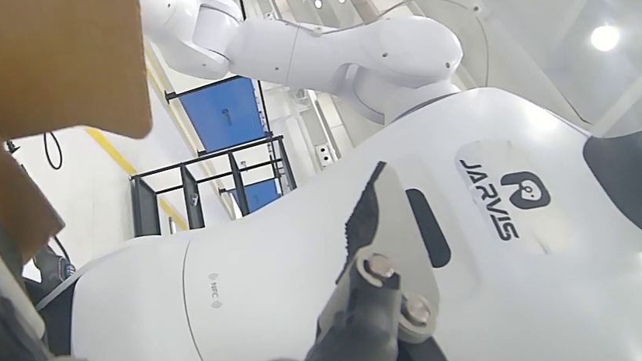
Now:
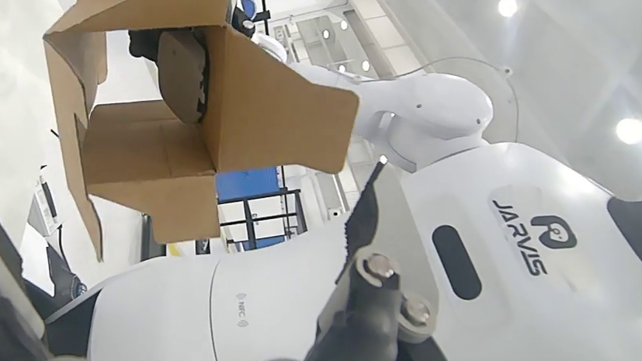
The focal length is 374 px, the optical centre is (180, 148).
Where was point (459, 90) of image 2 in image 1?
[425, 33]
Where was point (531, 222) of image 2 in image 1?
[501, 181]
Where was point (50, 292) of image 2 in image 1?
[37, 279]
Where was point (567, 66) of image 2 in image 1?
out of view
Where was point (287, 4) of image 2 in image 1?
out of view
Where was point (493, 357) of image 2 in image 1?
[465, 325]
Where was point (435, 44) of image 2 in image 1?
out of view
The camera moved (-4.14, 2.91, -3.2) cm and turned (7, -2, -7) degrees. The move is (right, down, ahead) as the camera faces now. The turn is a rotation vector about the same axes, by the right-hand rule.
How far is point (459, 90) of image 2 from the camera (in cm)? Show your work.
Same point in image 1: (425, 33)
Lens distortion: too large to triangulate
Estimated depth ≈ 48.2 cm
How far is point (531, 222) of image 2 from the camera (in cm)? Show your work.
Same point in image 1: (501, 181)
Lens distortion: too large to triangulate
Estimated depth ≈ 30.2 cm
